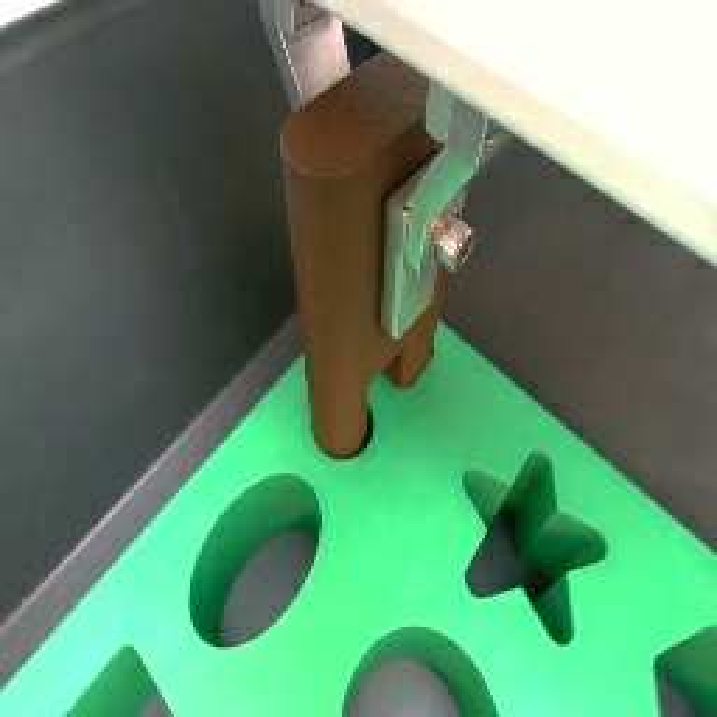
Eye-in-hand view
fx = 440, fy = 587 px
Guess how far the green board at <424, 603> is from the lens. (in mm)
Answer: Roughly 156 mm from the viewpoint.
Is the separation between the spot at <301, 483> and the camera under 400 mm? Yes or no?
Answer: Yes.
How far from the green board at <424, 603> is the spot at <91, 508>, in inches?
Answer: That's roughly 6.4 in.
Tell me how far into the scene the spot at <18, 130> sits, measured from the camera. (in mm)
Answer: 155 mm, roughly.
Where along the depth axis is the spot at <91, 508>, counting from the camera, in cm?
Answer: It's about 21.2 cm away.
